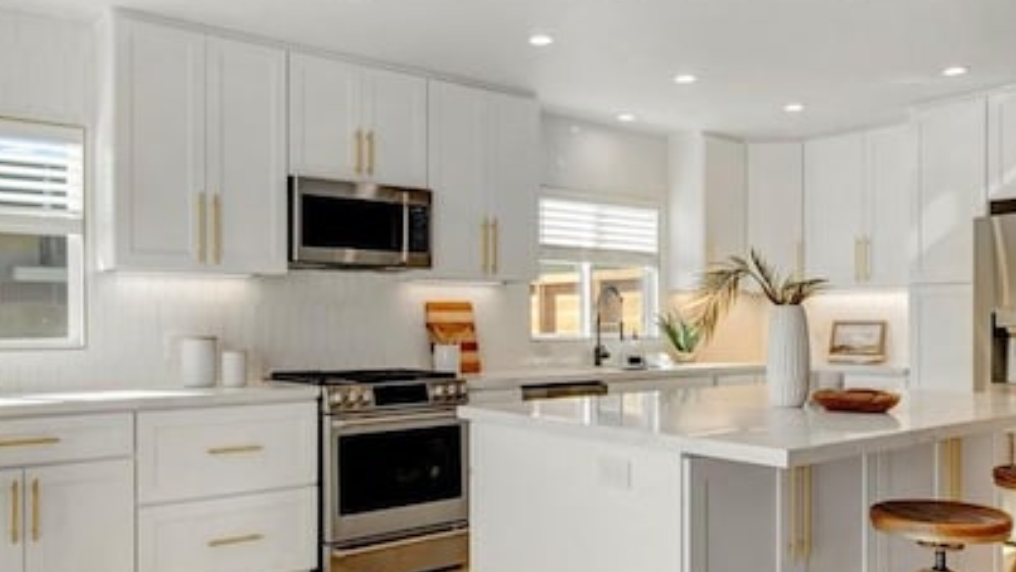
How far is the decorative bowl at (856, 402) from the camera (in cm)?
287.3
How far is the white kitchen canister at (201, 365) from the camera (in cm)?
412.9
